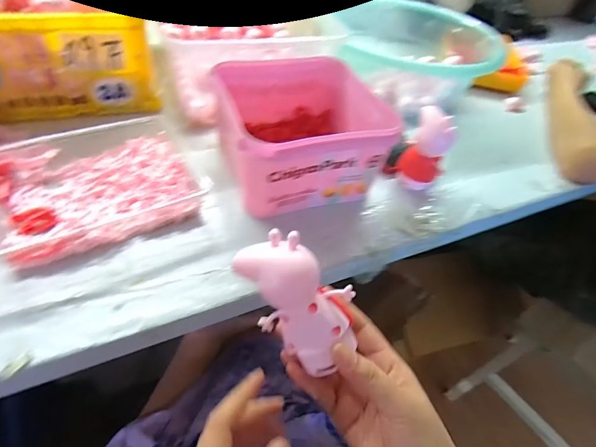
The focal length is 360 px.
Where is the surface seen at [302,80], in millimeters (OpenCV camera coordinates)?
(5, -203, 510)

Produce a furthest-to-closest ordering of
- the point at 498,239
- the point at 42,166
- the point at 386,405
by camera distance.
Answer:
the point at 498,239 → the point at 42,166 → the point at 386,405

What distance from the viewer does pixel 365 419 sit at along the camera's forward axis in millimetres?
273

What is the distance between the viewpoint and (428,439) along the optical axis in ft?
0.792

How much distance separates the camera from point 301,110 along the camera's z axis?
556mm

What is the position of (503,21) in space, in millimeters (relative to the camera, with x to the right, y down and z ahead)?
(525, -521, 969)

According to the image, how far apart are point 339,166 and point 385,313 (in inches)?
17.60

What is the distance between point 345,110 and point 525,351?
0.702m

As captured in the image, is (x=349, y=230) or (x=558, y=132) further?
(x=558, y=132)

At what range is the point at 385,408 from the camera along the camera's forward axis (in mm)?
244

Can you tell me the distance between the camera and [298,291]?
0.249m

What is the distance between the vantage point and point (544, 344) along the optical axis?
80.2 centimetres

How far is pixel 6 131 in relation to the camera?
18.06 inches

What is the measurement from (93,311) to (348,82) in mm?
417

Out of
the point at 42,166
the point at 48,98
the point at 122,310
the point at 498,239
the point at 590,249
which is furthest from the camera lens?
the point at 498,239

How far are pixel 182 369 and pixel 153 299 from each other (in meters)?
0.223

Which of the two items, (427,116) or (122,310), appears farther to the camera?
(427,116)

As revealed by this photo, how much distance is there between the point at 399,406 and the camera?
0.800ft

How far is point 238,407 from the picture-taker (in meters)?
0.242

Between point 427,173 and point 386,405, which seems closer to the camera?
point 386,405

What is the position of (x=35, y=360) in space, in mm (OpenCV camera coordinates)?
(-218, 114, 279)

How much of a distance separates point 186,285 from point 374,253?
8.53 inches

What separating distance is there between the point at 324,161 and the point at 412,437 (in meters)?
0.270
